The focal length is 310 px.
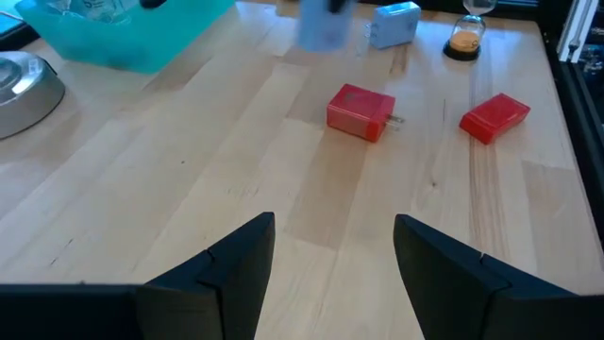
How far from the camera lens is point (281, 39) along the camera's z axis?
17.32 inches

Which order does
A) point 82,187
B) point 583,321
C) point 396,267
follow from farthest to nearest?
point 82,187
point 396,267
point 583,321

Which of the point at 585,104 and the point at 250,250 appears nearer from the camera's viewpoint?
the point at 250,250

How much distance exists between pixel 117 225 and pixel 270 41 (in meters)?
0.315

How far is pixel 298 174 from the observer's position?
0.281 metres

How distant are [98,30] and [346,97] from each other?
0.309 metres

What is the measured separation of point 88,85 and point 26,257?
235 millimetres

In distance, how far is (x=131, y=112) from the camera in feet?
1.135

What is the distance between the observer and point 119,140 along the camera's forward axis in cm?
31.8

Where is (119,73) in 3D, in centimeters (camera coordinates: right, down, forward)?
(-24.4, -13.1, 39.7)

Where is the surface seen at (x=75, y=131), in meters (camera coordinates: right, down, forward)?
(-0.249, -0.045, 0.329)

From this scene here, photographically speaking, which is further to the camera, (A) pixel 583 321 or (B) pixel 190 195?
(B) pixel 190 195

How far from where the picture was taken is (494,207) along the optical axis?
0.254 meters

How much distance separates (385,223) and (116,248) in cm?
21.5

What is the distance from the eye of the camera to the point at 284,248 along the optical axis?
0.774 feet

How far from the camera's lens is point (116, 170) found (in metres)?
0.292

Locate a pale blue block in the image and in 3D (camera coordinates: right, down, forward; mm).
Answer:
[394,23], at (116, -193, 390)

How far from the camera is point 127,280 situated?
0.224m
